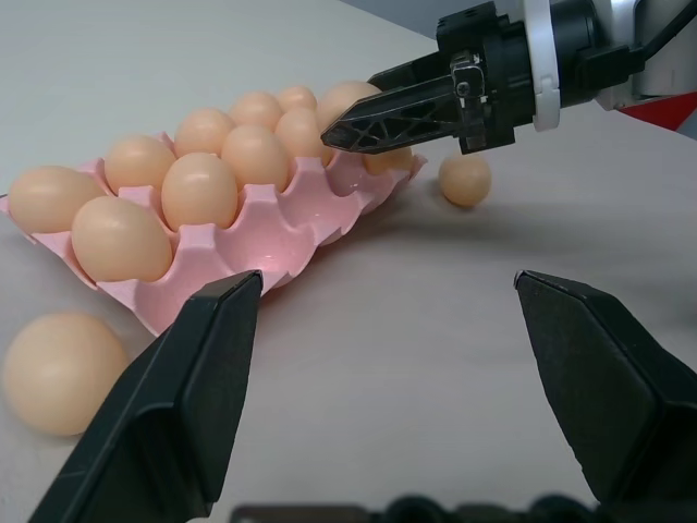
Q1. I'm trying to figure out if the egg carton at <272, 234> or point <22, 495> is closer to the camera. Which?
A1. Point <22, 495>.

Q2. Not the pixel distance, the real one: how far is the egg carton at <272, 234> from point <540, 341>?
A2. ~16.4 cm.

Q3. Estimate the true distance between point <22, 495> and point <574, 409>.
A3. ~17.1 cm.

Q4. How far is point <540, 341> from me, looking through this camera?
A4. ~9.4 cm.

